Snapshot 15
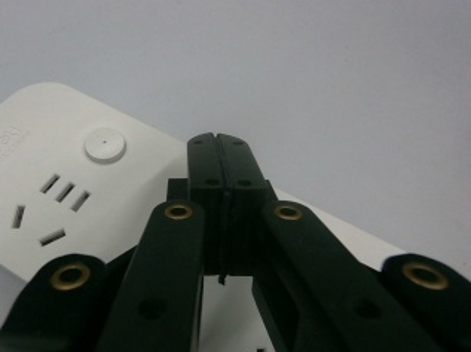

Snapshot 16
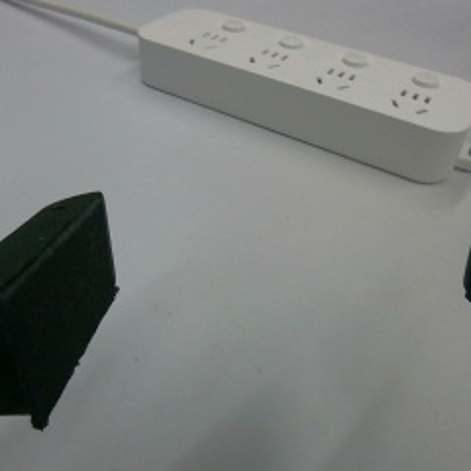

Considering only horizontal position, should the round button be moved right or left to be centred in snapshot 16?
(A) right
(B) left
(B)
